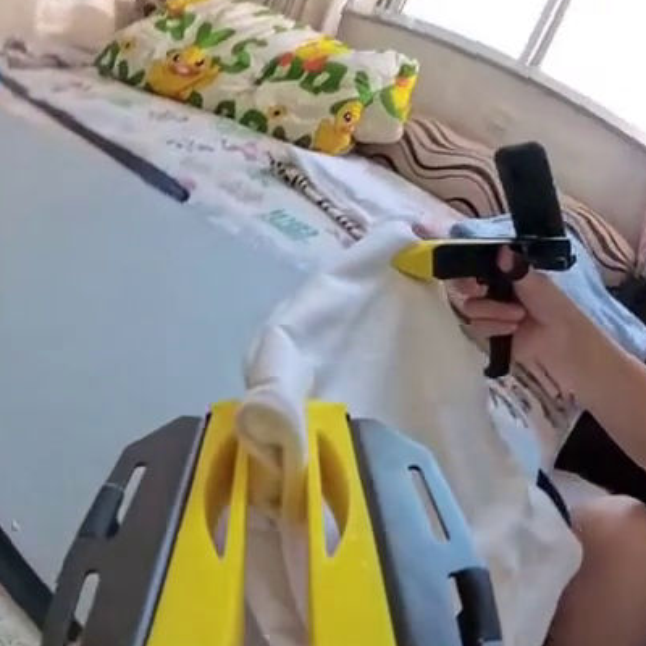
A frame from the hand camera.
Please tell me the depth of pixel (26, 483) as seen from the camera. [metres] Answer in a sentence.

Relative to the camera, pixel (26, 483) sits at a depth of 0.257 m.

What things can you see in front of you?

white cloth, pillows, bed, hand-held gripper, person's arm, window

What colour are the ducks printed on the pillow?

yellow

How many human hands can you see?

There is one human hand in view.

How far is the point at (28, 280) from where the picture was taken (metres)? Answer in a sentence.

Measured from the camera, the point at (28, 280) is 0.436 m away.

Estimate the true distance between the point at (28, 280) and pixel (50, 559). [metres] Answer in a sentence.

The real-world distance between the point at (28, 280) and pixel (50, 559) is approximately 0.330 m.

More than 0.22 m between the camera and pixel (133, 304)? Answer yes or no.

yes

